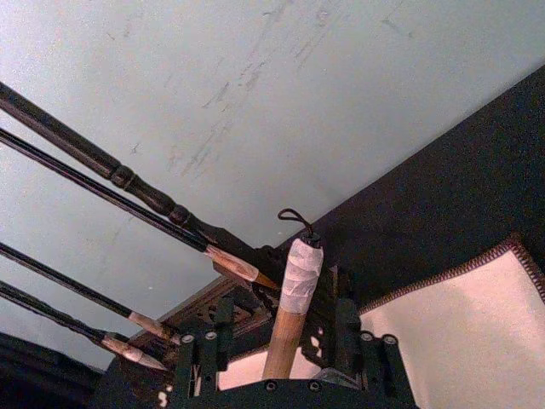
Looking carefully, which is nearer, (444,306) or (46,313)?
(444,306)

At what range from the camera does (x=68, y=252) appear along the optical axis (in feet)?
1.856

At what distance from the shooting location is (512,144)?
9.44 inches

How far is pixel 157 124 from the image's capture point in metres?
0.365

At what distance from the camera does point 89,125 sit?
37.9cm

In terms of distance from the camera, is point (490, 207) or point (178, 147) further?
point (178, 147)

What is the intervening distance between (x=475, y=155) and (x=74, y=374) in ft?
3.587

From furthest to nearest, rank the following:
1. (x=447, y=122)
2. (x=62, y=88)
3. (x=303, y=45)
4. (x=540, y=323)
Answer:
(x=62, y=88)
(x=447, y=122)
(x=303, y=45)
(x=540, y=323)

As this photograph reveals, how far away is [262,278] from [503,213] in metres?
0.163

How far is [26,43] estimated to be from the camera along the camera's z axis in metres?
0.323

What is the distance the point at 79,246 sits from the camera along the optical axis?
548 mm

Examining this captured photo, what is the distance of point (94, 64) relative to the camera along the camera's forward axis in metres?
0.327

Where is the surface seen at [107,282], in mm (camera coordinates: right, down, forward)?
(-301, 144, 616)

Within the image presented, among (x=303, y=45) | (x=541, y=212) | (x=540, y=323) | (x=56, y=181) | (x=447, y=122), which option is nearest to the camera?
(x=540, y=323)

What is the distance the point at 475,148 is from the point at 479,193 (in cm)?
4.8

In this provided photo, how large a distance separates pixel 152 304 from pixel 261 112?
0.476 meters

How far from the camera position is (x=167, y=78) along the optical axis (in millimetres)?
326

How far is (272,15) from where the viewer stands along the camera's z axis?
0.276 metres

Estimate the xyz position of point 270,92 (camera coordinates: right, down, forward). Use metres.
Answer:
(0.000, -0.108, 0.321)

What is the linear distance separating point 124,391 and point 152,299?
0.622 ft

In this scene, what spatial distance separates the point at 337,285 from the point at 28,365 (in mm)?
982

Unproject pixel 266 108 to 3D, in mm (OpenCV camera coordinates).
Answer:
(-4, -95, 333)

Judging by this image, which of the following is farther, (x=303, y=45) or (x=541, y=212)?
(x=303, y=45)
